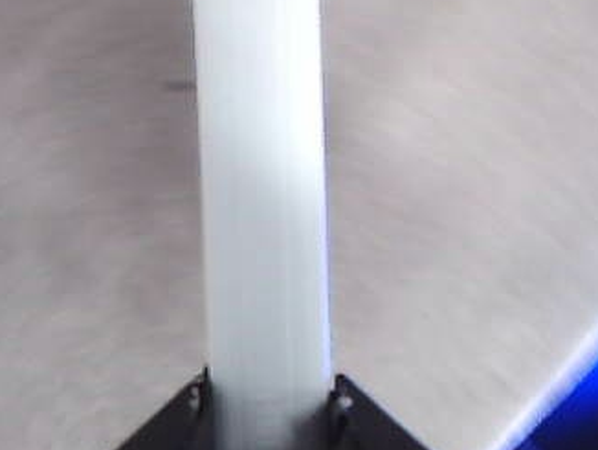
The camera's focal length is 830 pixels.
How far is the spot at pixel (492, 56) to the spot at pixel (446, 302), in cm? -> approximately 7.6 centimetres
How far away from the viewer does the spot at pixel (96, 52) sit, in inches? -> approximately 10.9 inches
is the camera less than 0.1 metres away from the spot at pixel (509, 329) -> no
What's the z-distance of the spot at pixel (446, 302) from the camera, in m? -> approximately 0.255 metres
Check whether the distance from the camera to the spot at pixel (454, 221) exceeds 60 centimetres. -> no
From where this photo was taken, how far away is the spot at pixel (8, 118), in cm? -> approximately 28.0 centimetres
